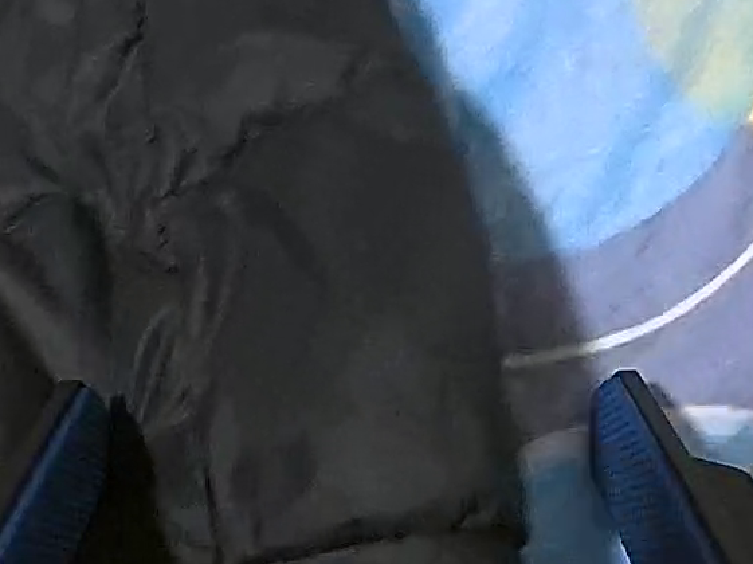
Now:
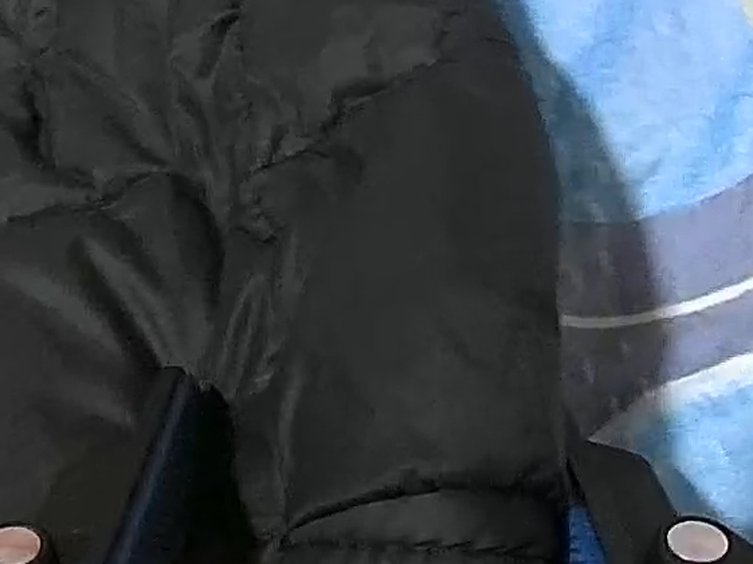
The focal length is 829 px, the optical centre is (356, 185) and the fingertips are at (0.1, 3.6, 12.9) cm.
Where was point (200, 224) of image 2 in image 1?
[94, 247]
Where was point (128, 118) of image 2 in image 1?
[32, 138]
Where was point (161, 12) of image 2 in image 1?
[68, 30]
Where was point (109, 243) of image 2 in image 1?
[12, 268]
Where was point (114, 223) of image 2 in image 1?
[16, 247]
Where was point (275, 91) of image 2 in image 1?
[181, 118]
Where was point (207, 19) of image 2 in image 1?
[111, 39]
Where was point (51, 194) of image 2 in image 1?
out of view
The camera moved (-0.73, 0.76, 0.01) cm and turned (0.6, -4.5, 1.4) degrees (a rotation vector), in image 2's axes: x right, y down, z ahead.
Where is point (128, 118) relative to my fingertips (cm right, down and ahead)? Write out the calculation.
In image 1: (32, 138)
Lens distortion: large, but it has little effect on this depth
Corrected for the turn = (32, 138) rotated by (-0.6, 4.5, -1.4) degrees = (104, 155)
Shift in y = 155 - 118 = 37 px
Pixels from centre = 155 - 185 = -30 px
Depth = (focal length * move down - pixels from centre * move ahead) / shift = (829 * 0.76 - (-30) * 0.01) / 37 = (630.04 - (-0.3)) / 37 = 630.34 / 37 = 17.0 cm
Right of the camera = (x - centre x) * depth / focal length = (128 - 356) * 17.0 / 829 = -4.7 cm
Down from the camera = (y - centre y) * depth / focal length = (118 - 185) * 17.0 / 829 = -1.4 cm
From the fingertips = (right, down, depth) - fingertips = (-4.7, -1.4, 17.0) - (0.1, 3.6, 12.9) = (-4.8, -5.0, 4.1) cm
If I closed now, would that point be between the fingertips? no
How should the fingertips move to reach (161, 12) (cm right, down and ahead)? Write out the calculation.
In image 1: (68, 30)
Lens distortion: large, but it has little effect on this depth
Corrected for the turn = (68, 30) rotated by (-0.6, 4.5, -1.4) degrees = (136, 49)
Shift in y = 49 - 12 = 37 px
Pixels from centre = 49 - 185 = -136 px
Depth = (focal length * move down - pixels from centre * move ahead) / shift = (829 * 0.76 - (-136) * 0.01) / 37 = (630.04 - (-1.36)) / 37 = 631.4 / 37 = 17.1 cm
Right of the camera ≈ -4.2 cm
Down from the camera ≈ -3.7 cm
From the fingertips = (right, down, depth) - fingertips = (-4.2, -3.7, 17.1) - (0.1, 3.6, 12.9) = (-4.3, -7.3, 4.2) cm
If I closed now, would that point be between the fingertips? no
